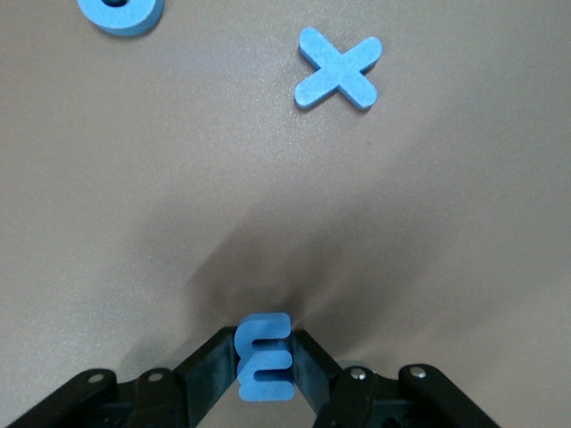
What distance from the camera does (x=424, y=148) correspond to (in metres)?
0.14

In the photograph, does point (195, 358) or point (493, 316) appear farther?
point (493, 316)

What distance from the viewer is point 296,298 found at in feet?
0.49

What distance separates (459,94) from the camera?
0.14 m

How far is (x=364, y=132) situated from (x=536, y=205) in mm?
79

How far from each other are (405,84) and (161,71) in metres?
0.10

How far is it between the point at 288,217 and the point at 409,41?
85 millimetres

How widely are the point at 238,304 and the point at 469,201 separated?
0.350 ft

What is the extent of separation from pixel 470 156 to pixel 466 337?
0.257 ft

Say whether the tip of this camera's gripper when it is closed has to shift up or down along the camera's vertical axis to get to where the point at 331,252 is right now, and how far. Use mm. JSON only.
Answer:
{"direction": "up", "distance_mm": 44}

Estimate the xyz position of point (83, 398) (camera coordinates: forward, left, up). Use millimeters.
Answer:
(93, 56, -50)

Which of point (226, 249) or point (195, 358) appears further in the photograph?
point (226, 249)

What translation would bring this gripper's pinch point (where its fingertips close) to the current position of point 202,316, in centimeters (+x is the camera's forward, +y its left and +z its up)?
(-1.4, 2.6, 1.6)

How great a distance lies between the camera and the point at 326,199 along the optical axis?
14.4 cm

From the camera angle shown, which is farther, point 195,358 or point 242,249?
point 242,249

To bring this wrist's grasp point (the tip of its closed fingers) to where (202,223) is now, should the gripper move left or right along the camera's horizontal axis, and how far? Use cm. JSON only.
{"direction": "left", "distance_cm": 2.5}

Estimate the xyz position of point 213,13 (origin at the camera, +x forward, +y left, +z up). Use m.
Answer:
(0.136, 0.029, 0.080)

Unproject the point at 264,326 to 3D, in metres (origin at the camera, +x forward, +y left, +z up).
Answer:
(0.143, 0.009, -0.046)

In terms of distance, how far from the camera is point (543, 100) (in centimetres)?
13.8

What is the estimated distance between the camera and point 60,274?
0.490ft

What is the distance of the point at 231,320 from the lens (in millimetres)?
150

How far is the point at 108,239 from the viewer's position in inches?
5.79

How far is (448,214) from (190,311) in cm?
11.8

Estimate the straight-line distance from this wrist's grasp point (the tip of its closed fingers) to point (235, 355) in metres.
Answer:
0.02

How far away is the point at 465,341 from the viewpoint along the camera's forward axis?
150 millimetres
